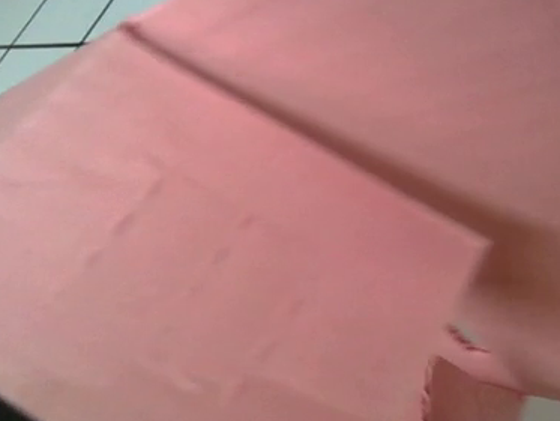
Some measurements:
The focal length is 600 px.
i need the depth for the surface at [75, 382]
0.057 meters

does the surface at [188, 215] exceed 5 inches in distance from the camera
no

